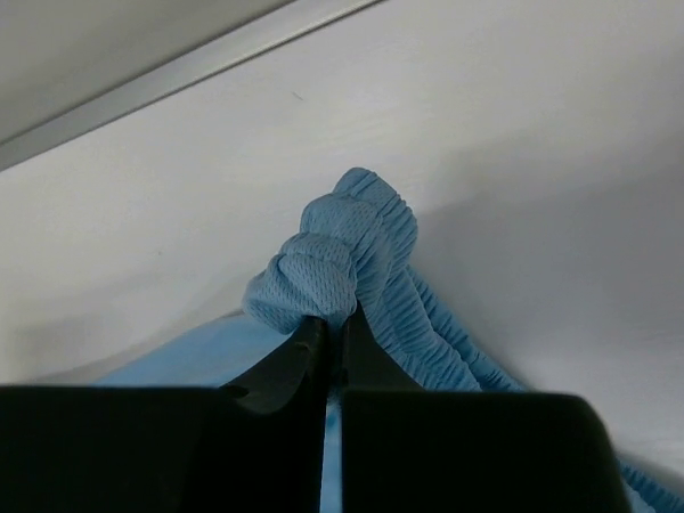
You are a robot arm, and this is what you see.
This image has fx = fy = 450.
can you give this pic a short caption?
robot gripper pinching cloth over a white surface
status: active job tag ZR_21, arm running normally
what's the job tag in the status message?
ZR_21
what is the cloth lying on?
a plain white surface
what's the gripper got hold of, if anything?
a bunched-up bit of blue fabric
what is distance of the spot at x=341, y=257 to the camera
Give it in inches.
5.5 inches, roughly.
